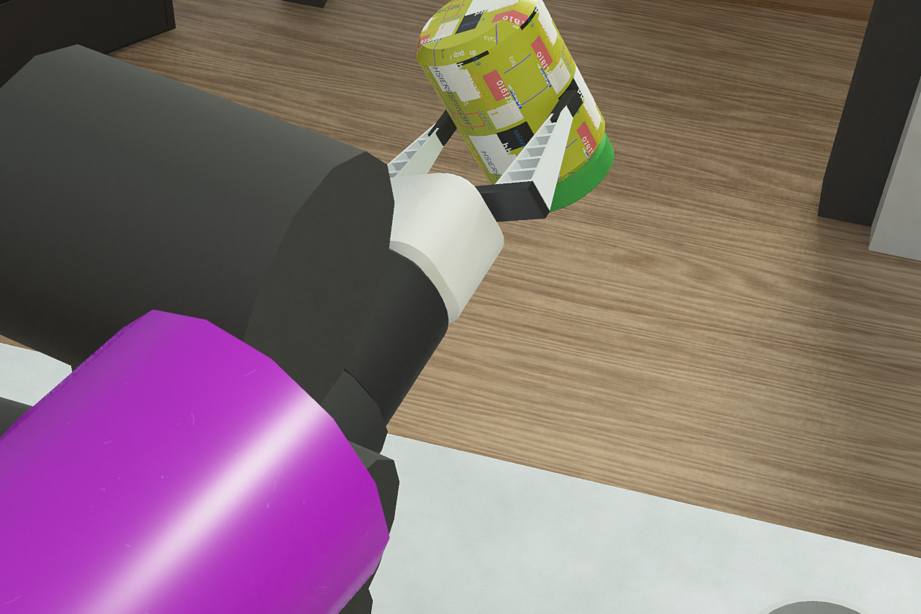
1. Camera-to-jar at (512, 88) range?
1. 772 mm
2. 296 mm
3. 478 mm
1
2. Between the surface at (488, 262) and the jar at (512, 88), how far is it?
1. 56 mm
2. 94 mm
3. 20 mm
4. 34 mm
2
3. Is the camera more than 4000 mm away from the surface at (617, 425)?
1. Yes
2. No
2
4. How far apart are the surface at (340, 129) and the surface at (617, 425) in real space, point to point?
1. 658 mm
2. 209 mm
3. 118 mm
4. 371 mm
1
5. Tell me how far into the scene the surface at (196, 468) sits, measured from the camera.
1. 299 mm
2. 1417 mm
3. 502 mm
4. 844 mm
1
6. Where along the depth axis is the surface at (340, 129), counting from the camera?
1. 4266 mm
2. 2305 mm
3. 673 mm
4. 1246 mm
2
